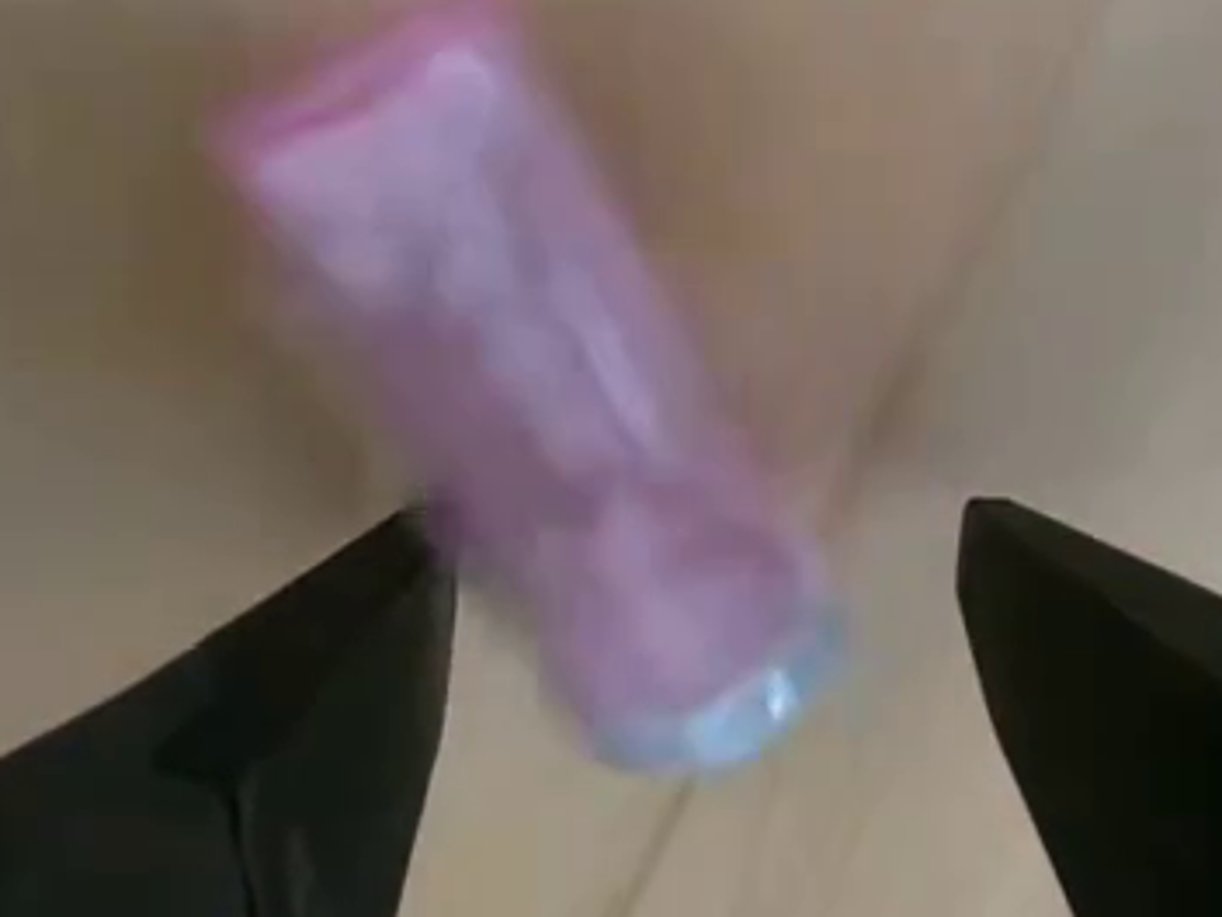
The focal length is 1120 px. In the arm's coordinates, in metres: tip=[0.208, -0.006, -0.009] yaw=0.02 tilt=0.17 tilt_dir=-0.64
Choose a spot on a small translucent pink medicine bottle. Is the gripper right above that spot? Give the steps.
Small translucent pink medicine bottle: at (529, 505)
Going straight down, the gripper lands at: (684, 526)
Error right in the image ≈ -0.017 m
Error up in the image ≈ 0.012 m
Image right, in the arm's axes = (cos(yaw), sin(yaw)) = (cos(0.02), sin(0.02)) = (1.000, 0.020)
Image up, in the arm's axes = (-sin(yaw), cos(yaw)) = (-0.020, 1.000)
Move = error right × image right + error up × image up = -0.017 × (1.000, 0.020) + 0.012 × (-0.020, 1.000) = (-0.017, 0.012) m
Goal = tip + move = (0.208, -0.006) + (-0.017, 0.012) = (0.191, 0.006) m
Distance to move = √((-0.017)² + 0.012²) = 0.021 m
Lined up (within 0.02 m)? 0.021 ≥ 0.02, so no
